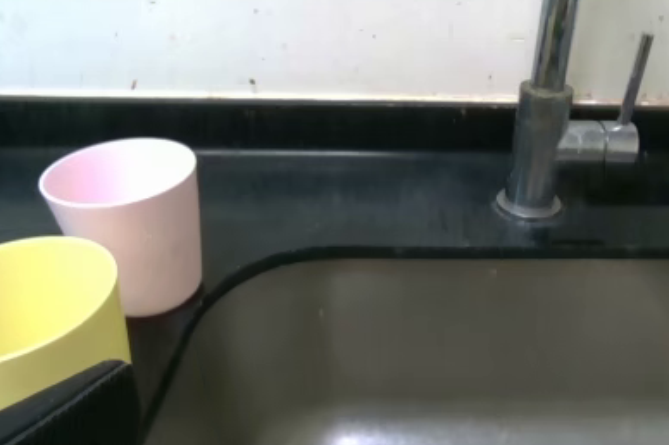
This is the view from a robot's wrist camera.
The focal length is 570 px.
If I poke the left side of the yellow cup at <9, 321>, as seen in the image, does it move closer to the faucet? yes
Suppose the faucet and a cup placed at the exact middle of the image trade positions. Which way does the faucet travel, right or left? left
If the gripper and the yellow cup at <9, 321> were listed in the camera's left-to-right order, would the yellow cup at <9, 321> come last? no
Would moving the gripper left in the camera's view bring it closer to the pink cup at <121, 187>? yes
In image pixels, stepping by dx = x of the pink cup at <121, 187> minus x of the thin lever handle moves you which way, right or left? left
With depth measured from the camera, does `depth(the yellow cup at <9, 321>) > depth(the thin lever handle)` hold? no
